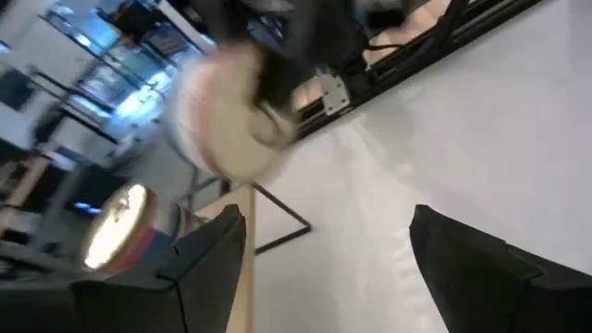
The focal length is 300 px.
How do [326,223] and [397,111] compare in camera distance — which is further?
[397,111]

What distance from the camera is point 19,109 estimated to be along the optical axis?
2.908m

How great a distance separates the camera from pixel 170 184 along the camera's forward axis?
273.2 cm

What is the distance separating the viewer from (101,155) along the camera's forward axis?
386.0 cm

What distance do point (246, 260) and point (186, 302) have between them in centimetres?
27.5

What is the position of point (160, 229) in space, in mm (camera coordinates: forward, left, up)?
(259, 117, -54)

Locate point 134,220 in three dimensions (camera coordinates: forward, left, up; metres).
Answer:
(0.245, 0.132, -0.044)

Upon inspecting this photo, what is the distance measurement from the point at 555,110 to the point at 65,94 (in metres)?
4.234

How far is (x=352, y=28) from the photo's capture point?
20.6 cm

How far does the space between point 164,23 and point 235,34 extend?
12.375ft

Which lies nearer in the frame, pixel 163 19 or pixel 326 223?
pixel 326 223

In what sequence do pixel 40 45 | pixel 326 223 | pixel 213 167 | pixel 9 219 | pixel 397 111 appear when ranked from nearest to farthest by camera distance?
1. pixel 213 167
2. pixel 326 223
3. pixel 397 111
4. pixel 9 219
5. pixel 40 45

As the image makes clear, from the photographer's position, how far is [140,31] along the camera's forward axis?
3363 mm

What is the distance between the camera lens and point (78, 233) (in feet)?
9.885

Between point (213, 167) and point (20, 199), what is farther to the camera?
point (20, 199)

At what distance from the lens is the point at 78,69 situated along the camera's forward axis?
401.3 centimetres

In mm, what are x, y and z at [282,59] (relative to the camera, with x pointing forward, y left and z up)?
(191, 9, 68)

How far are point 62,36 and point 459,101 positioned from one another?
193.37 inches

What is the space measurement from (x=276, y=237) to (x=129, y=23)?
3695 millimetres

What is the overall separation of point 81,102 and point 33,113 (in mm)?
745

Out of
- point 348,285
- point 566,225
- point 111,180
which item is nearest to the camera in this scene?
point 566,225

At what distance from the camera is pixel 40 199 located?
283.7 centimetres

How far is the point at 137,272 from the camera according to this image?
62 mm
